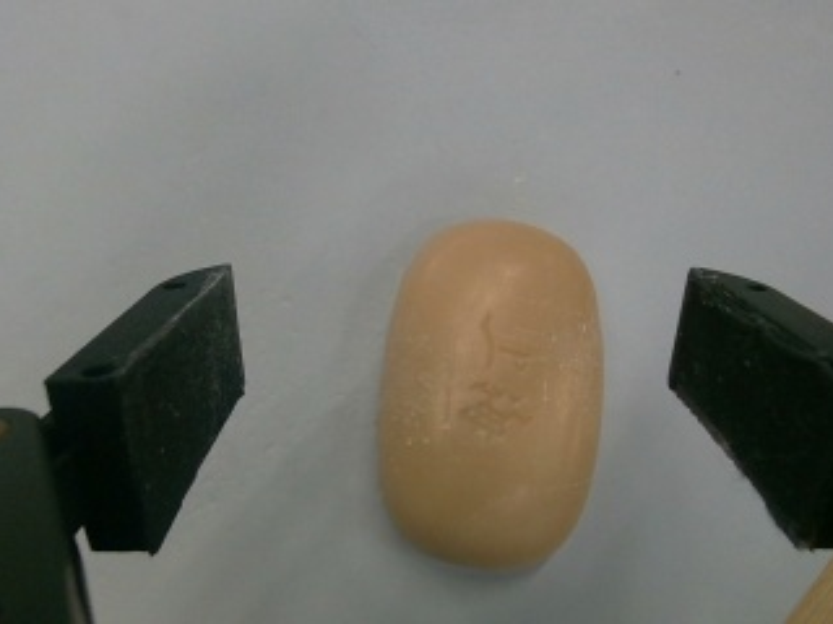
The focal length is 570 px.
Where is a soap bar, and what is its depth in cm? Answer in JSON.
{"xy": [493, 360], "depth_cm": 14.0}
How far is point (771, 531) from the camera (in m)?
0.16
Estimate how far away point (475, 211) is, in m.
0.18
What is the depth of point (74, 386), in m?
0.07
